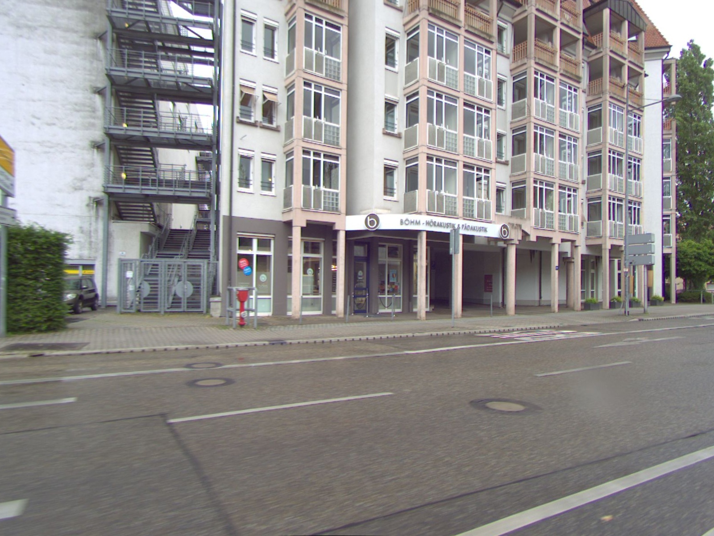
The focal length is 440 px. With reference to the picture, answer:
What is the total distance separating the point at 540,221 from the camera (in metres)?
23.7

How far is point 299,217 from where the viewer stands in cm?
1796

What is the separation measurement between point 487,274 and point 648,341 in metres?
17.3

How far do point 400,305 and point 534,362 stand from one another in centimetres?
1386

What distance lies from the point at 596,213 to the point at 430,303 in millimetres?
13338

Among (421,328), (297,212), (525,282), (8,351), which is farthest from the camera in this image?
(525,282)

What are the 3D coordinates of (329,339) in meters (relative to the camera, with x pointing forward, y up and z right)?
(12.86, -2.00, -0.83)

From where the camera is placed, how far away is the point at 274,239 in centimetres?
1864

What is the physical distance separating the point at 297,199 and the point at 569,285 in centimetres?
1855

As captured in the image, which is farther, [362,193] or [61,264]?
[362,193]

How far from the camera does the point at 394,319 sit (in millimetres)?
17488

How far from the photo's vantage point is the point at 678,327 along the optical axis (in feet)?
53.8

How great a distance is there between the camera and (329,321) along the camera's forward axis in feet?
52.5

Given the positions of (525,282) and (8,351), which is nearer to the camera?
(8,351)

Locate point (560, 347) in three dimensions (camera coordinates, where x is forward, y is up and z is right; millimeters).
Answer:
(11014, -1877, 4958)

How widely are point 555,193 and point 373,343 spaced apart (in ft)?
57.2

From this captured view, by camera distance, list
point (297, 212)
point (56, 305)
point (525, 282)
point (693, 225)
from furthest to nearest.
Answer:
1. point (693, 225)
2. point (525, 282)
3. point (297, 212)
4. point (56, 305)

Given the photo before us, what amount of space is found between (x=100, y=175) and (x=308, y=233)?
1272cm

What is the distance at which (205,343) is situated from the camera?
10938 mm

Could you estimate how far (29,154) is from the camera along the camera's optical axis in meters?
22.3

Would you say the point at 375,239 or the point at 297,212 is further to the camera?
the point at 375,239

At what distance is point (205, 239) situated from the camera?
91.1 ft

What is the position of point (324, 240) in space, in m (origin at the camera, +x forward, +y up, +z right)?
(19.98, 1.21, -1.49)
